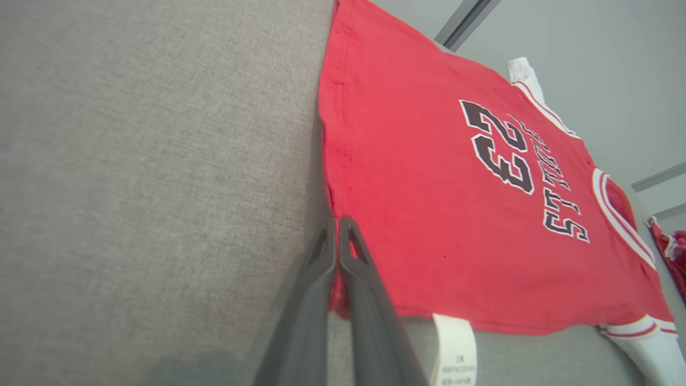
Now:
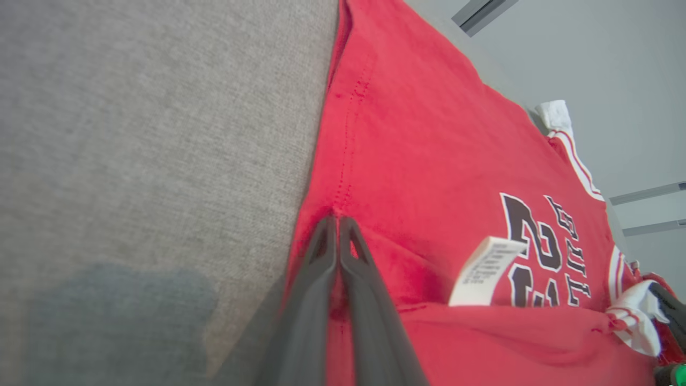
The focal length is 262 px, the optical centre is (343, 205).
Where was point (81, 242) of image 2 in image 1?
[200, 124]
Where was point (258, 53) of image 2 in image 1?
[280, 49]
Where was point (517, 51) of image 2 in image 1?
[498, 56]
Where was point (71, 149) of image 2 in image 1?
[192, 87]
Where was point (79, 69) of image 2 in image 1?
[192, 55]
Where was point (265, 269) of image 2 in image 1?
[294, 151]
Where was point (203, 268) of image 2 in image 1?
[260, 144]
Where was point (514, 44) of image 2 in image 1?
[494, 51]
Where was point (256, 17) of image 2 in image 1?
[277, 32]
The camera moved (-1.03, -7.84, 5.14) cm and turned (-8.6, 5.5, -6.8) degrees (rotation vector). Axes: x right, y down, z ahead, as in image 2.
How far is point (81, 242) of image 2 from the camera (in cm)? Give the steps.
In image 1: (200, 124)
Lens distortion: too large to triangulate
Estimated depth ~ 6.4 cm
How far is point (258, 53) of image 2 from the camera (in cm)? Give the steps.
In image 1: (280, 49)
Lens distortion: small
With the camera's turn undone = (280, 49) rotated by (8.6, -5.5, 6.8) degrees = (268, -25)
Shift in y = -25 - 53 = -78 px
Pixels from centre = -25 - 205 = -230 px
Depth = (focal length * move down - pixels from centre * move ahead) / shift = (262 * (-7.84) - (-230) * 5.14) / (-78) = (-2054.08 - (-1182.2)) / (-78) = -871.88 / (-78) = 11.2 cm
